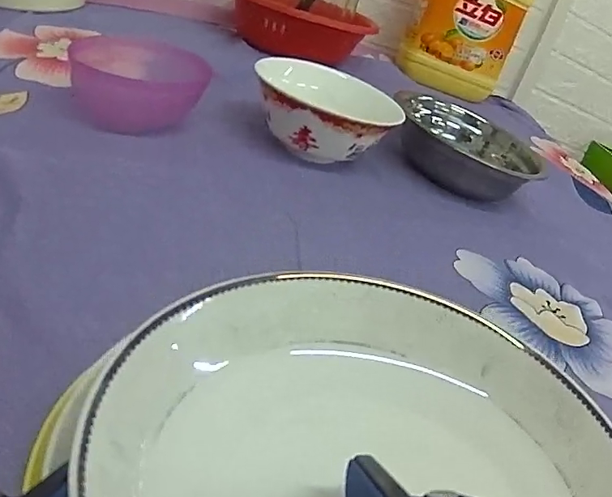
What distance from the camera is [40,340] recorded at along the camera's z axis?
0.211 m

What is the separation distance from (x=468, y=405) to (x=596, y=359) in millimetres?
193

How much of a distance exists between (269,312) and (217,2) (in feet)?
2.174

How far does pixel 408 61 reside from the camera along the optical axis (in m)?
0.767

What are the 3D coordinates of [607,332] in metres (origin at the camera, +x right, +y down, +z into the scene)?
(0.210, 0.052, 0.379)

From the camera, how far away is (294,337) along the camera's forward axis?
0.644 ft

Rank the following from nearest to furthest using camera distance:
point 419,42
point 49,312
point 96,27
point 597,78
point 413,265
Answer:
point 49,312 < point 413,265 < point 96,27 < point 419,42 < point 597,78

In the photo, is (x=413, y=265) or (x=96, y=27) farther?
(x=96, y=27)

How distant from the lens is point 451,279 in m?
0.358

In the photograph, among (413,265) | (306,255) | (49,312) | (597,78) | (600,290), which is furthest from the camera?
(597,78)

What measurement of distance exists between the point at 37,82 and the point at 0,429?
30.9cm

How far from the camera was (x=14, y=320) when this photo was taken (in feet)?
0.707

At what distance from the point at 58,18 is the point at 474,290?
485 mm

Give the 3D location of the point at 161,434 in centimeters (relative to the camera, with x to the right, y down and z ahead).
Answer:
(-3.9, 5.0, 15.5)

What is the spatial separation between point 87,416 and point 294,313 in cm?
8.5

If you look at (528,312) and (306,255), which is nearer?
(306,255)

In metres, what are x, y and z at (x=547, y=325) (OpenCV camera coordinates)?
(0.151, 0.045, 0.355)

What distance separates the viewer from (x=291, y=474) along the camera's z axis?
6.36 inches

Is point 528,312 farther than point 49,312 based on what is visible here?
Yes

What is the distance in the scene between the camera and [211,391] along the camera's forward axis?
0.566 ft

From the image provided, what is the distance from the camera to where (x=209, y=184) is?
1.153 ft

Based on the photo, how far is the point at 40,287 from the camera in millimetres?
235

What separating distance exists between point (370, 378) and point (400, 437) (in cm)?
2.3
